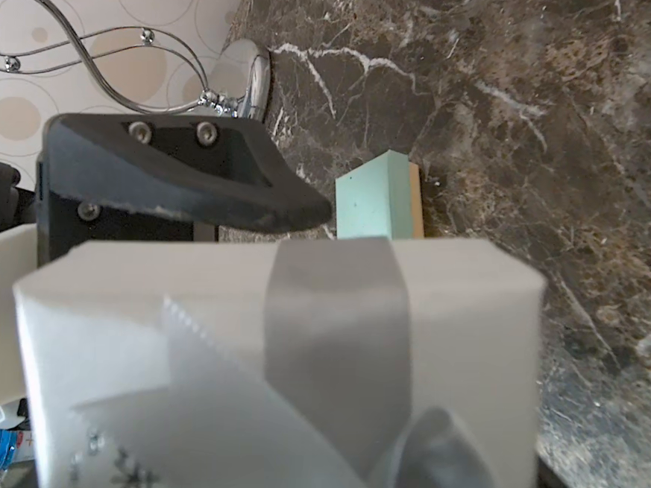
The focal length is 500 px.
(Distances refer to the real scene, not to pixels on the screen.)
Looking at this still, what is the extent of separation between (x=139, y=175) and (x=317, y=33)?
14.05 inches

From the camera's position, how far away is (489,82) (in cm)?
27.9

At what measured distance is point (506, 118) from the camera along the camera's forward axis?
0.267 meters

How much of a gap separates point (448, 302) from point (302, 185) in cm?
6.7

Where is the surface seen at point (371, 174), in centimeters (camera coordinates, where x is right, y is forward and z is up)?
(2.7, 30.0, 4.1)

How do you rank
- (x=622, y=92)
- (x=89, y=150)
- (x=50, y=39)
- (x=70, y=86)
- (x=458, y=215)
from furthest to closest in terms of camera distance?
(x=70, y=86) → (x=50, y=39) → (x=458, y=215) → (x=622, y=92) → (x=89, y=150)

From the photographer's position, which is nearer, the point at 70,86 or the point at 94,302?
the point at 94,302

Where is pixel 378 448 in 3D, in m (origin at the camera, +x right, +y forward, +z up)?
(0.006, 0.068, -0.023)

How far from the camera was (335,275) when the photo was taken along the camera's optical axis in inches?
2.84

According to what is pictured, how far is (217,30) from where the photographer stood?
2.157 feet

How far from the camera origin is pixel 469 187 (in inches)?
11.04

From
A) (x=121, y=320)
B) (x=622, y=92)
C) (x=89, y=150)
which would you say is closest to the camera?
(x=121, y=320)

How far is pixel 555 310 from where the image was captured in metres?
0.236

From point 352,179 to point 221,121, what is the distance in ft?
0.536

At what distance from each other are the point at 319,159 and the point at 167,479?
343 mm

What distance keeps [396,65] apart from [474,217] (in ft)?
0.411

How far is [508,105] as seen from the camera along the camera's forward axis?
0.876ft

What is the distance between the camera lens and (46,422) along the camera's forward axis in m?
0.069

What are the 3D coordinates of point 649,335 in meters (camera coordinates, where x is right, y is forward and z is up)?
(0.121, 0.207, -0.030)

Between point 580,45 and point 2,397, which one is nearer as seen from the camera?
point 2,397

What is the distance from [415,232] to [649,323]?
119 millimetres

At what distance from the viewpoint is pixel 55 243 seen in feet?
0.459

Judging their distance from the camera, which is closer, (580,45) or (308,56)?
(580,45)
